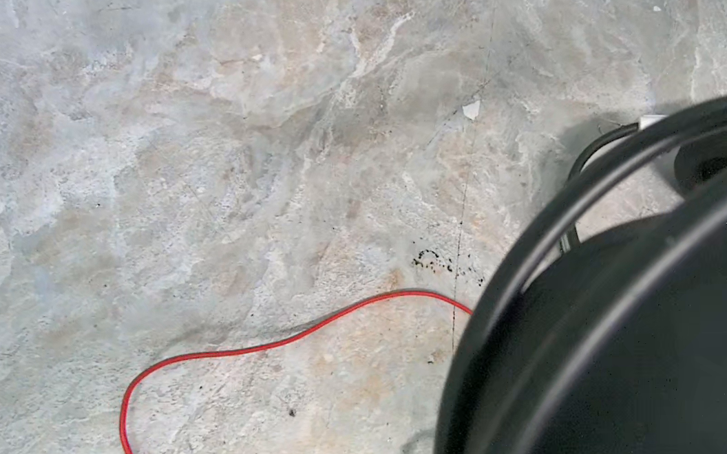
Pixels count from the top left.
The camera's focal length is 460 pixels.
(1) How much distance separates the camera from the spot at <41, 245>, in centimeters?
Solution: around 37.2 centimeters
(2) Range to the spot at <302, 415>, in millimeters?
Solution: around 326 millimeters
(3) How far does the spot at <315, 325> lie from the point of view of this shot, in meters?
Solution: around 0.339 meters
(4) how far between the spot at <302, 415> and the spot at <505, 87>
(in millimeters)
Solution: around 309 millimeters
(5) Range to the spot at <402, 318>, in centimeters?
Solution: around 34.5 centimeters
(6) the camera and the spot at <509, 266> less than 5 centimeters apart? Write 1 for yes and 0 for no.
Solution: 0
